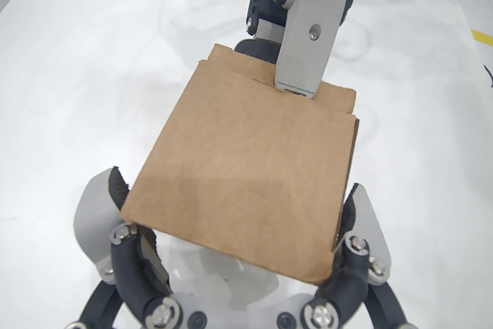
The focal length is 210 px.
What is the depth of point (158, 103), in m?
0.178
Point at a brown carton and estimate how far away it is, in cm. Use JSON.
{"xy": [246, 169], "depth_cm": 8.7}
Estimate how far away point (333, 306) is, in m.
0.062
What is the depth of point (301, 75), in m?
0.094
